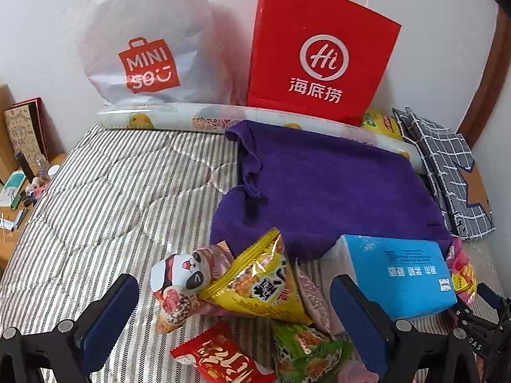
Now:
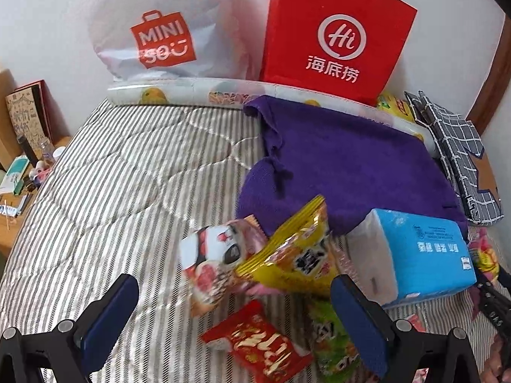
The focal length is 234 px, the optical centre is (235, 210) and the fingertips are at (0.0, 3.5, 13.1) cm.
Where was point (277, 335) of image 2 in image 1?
[239, 355]
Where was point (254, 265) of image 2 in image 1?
[215, 290]
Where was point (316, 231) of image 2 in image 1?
[273, 261]
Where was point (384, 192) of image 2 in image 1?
[364, 213]
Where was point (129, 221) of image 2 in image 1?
[112, 244]
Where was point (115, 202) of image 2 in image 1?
[101, 225]
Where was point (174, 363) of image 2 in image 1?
[148, 374]
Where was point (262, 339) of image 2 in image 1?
[224, 357]
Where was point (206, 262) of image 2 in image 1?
[172, 287]
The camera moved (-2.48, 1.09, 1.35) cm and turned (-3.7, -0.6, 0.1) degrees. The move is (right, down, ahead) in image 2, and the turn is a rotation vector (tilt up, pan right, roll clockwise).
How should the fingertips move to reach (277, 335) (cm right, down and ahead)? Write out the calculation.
In image 1: (239, 355)
Lens distortion: too large to triangulate
Depth ≈ 14.8 cm
Right of the camera ≈ 3.0 cm
Down from the camera ≈ 9.0 cm
Offset = (right, down, depth) - fingertips = (3.0, 9.0, 14.8) - (0.0, 3.5, 13.1) = (3.0, 5.5, 1.7) cm
Would the fingertips close on that exact spot? no
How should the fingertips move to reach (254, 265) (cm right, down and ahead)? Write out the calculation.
In image 1: (215, 290)
Lens distortion: small
Corrected for the turn = (215, 290) rotated by (3.7, 0.6, -0.1) degrees = (218, 273)
Disparity in x = 218 - 254 = -36 px
Pixels from centre = 218 - 235 = -17 px
Depth = (focal length × move right - pixels from centre × move ahead) / disparity = (234 × (-2.48) - (-17) × 1.35) / (-36) = (-580.32 - (-22.95)) / (-36) = -557.37 / (-36) = 15.5 cm
Right of the camera = (x - centre x) × depth / focal length = (254 - 235) × 15.5 / 234 = 1.3 cm
Down from the camera = (y - centre y) × depth / focal length = (265 - 210) × 15.5 / 234 = 3.6 cm
Offset = (right, down, depth) - fingertips = (1.3, 3.6, 15.5) - (0.0, 3.5, 13.1) = (1.3, 0.1, 2.4) cm
Would the fingertips close on that exact spot? no
